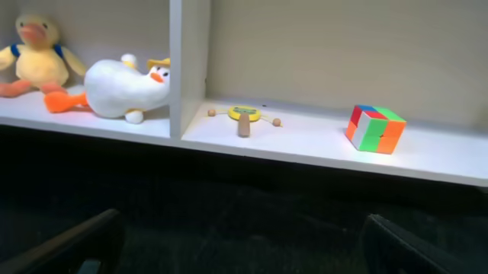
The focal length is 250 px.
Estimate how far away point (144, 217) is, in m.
0.310
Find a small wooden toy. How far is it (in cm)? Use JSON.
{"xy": [244, 117], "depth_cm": 36.3}
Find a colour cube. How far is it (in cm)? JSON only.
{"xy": [375, 129], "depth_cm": 32.2}
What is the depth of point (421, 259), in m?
0.069
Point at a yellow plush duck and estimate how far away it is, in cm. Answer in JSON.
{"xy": [34, 56], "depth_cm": 37.4}
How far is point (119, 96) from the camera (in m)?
0.316
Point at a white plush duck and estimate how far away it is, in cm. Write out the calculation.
Pixel: (126, 87)
Endpoints: (104, 117), (111, 60)
Size in the image = √((111 − 104)² + (117 − 60)²) = 57 px
Actual size ≈ 7.5 cm
Depth = focal length × actual size / size in the image = 250 × 7.5 / 57 = 32.9 cm
